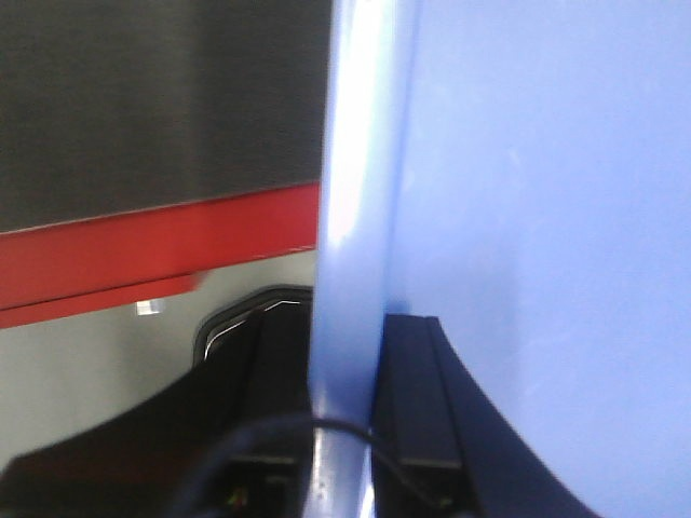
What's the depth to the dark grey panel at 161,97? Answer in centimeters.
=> 25.8 centimeters
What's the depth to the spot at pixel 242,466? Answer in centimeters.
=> 7.3 centimeters
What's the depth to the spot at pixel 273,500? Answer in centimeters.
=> 7.6 centimeters
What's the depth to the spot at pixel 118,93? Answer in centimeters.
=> 25.4 centimeters
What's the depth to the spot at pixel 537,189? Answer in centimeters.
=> 14.3 centimeters
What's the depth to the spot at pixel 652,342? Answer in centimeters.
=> 16.2 centimeters
